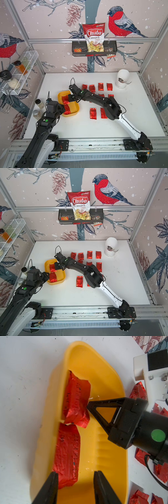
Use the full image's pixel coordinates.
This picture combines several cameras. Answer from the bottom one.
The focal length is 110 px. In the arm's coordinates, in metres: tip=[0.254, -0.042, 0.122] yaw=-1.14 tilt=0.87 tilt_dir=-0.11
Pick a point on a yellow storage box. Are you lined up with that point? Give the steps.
Yellow storage box: pixel (102, 372)
Going straight down, the gripper lands at: (43, 459)
Gap right in the picture ≈ 0.094 m
Gap up in the picture ≈ 0.155 m
Picture right, in the arm's axes = (cos(yaw), sin(yaw)) = (cos(-1.14), sin(-1.14)) = (0.418, -0.909)
Picture up, in the arm's axes = (-sin(yaw), cos(yaw)) = (0.909, 0.418)
Move = gap right × picture right + gap up × picture up = 0.094 × (0.418, -0.909) + 0.155 × (0.909, 0.418) = (0.180, -0.021) m
Target = tip + move = (0.254, -0.042) + (0.180, -0.021) = (0.434, -0.063) m
Length of the move = √(0.180² + (-0.021)²) = 0.181 m
Lined up (within 0.02 m)? 0.181 ≥ 0.02, so no
